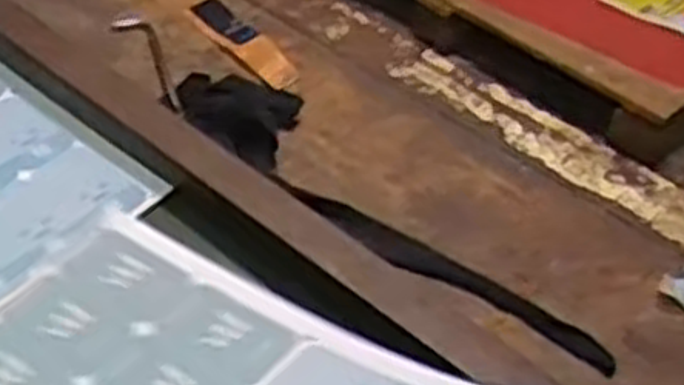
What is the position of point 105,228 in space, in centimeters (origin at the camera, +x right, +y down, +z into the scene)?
(-17.3, 2.7, 77.9)

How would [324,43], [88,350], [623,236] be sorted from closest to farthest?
[88,350] < [623,236] < [324,43]

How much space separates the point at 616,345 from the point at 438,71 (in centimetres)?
31.8

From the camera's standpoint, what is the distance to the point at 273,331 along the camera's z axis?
69.3cm

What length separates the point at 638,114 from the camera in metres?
2.021

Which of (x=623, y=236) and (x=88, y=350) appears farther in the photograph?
(x=623, y=236)

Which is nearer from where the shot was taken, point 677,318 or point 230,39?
point 677,318

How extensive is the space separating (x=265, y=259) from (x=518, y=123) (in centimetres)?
26.4

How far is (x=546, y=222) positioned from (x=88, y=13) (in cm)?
47.3

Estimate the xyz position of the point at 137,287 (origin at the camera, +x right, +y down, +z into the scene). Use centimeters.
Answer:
(-14.1, 6.5, 73.3)

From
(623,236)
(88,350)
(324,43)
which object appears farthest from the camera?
(324,43)

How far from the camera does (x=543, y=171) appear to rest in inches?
34.29

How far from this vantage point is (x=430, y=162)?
34.40 inches

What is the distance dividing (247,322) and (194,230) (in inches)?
5.56

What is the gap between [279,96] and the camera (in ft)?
2.935

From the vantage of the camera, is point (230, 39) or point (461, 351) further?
point (230, 39)

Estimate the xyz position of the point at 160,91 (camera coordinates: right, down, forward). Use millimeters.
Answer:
(-155, -86, 916)

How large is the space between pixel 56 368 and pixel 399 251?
264mm

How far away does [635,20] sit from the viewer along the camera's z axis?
84.44 inches

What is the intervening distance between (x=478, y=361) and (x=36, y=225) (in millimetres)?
354

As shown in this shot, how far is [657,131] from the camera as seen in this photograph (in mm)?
2052

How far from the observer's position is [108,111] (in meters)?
0.863

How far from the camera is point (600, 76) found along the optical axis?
2017 mm
